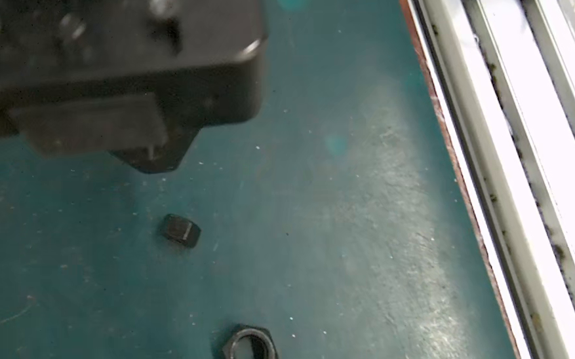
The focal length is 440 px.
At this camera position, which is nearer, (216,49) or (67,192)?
(216,49)

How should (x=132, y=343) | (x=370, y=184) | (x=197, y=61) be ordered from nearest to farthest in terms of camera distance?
(x=197, y=61) < (x=132, y=343) < (x=370, y=184)

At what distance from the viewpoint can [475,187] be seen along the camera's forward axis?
24.6 cm

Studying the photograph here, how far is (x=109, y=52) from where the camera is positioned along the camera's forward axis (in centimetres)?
7.0

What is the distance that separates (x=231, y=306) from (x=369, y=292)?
68 mm

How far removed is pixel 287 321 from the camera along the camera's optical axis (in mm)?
215

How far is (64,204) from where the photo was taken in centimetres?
21.6

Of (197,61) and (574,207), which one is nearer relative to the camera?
(197,61)

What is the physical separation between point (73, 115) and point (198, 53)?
2.5 centimetres

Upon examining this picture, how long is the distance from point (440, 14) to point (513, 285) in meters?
0.14

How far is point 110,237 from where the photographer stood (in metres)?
0.21

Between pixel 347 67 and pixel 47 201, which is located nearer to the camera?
pixel 47 201

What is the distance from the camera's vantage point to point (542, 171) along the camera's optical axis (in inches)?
9.86

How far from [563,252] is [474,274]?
4.7cm

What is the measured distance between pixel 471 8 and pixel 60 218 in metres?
0.25

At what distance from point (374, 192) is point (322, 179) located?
0.03 meters

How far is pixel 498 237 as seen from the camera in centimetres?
24.0

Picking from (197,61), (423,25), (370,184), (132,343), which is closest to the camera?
(197,61)

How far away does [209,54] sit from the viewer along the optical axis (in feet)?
0.23

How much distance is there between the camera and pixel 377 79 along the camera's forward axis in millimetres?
256

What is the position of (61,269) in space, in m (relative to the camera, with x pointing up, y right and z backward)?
(-0.043, -0.116, -0.207)

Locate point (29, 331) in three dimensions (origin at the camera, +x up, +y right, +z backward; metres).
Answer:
(-0.071, -0.129, -0.197)

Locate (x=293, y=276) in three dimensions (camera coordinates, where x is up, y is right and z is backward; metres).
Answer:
(-0.045, 0.001, -0.221)
